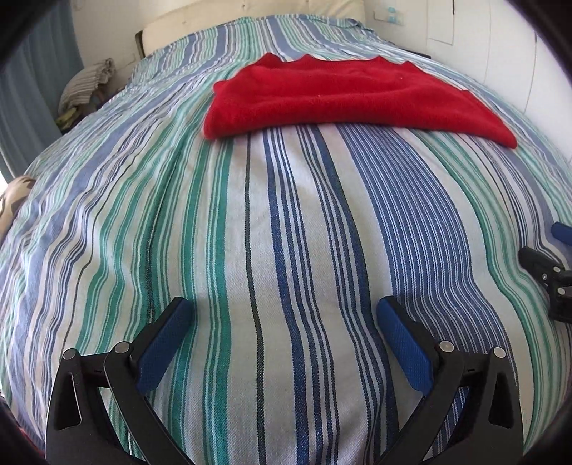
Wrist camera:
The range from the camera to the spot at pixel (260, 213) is 112 mm.
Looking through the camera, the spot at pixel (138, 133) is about 218 mm away.
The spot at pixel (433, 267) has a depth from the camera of 87 mm.
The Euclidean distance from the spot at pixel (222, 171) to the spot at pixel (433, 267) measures 137 mm.
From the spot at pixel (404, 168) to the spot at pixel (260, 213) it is 95 mm.
